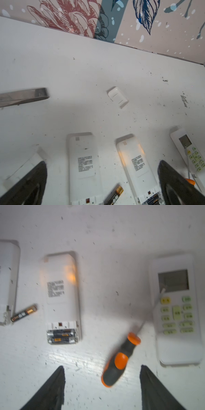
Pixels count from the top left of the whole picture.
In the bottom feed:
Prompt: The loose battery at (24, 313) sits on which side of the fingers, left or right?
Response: Left.

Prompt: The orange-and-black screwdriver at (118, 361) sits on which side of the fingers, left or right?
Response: Right.

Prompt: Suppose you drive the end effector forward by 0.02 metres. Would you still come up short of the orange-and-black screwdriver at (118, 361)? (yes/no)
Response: Yes.

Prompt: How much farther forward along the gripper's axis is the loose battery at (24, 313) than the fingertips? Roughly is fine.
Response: 10 centimetres.

